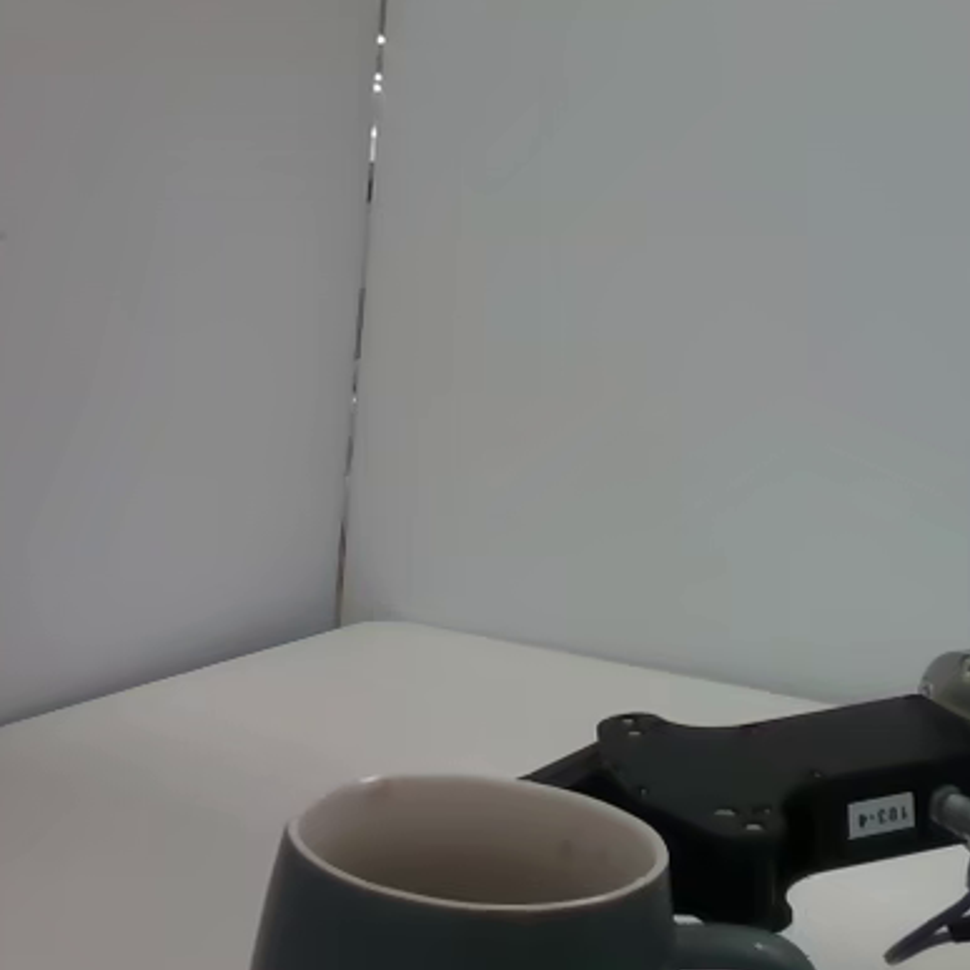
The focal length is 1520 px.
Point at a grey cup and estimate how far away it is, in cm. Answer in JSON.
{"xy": [472, 953], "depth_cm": 27.2}
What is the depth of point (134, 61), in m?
0.687
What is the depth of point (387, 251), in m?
0.938
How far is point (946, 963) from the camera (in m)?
0.498
